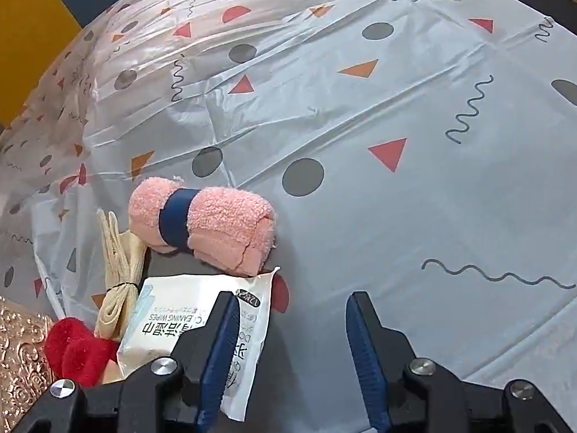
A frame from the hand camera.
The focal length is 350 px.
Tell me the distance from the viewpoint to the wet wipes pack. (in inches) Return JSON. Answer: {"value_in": 7.3}
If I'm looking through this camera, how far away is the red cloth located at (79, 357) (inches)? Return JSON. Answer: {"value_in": 7.9}
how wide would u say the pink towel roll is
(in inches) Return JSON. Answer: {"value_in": 1.7}
